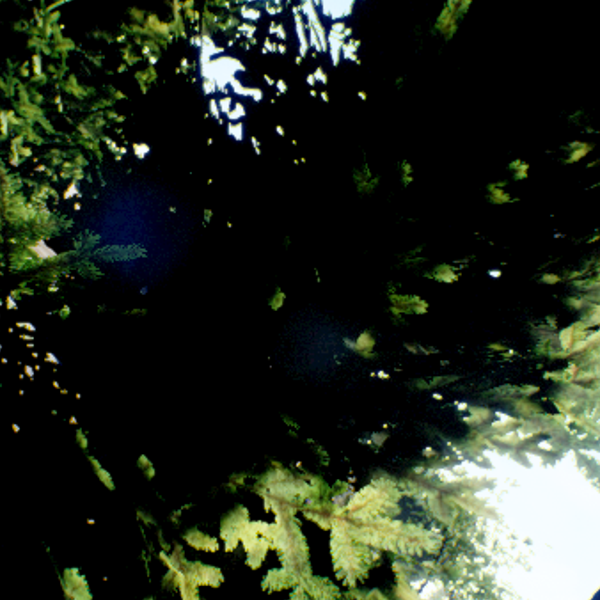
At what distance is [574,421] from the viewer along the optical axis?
4.31 m

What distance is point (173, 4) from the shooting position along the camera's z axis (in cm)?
717

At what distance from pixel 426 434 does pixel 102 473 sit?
2056 mm

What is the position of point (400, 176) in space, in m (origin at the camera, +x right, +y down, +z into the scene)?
(0.39, -0.50, 2.36)

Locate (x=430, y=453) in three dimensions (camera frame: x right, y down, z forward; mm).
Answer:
(813, 983, 3770)

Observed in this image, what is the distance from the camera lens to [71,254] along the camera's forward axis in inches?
72.6

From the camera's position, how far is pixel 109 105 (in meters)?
7.81

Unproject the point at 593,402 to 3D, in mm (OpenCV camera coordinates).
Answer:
(1572, 553, 3294)

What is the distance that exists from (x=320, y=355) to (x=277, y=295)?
31.5 inches

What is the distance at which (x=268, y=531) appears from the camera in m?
2.62

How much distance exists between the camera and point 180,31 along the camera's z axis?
7593mm

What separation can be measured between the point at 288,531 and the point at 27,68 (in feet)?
21.7

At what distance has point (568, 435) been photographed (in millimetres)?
3323

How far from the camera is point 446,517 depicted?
3533mm

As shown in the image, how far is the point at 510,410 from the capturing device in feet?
10.7

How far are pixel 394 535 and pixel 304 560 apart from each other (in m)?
0.40
